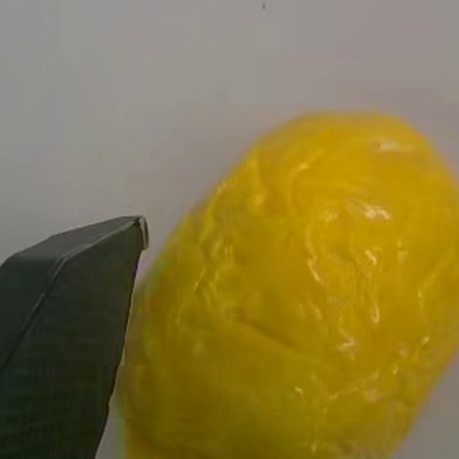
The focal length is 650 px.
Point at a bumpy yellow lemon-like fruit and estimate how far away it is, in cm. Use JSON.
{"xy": [304, 309], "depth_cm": 8.7}
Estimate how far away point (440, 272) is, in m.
0.099
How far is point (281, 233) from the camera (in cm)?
9.0
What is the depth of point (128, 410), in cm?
9.3
